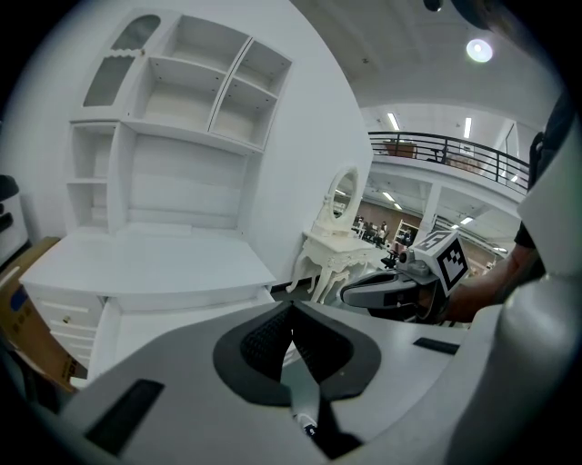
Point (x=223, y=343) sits 1.9 inches from the camera.
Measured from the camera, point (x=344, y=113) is 44.7 inches away.
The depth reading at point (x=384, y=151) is 132.4 inches.
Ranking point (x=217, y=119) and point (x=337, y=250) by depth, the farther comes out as point (x=337, y=250).
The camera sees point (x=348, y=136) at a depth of 51.1 inches.
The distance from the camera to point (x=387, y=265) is 118.3 inches.
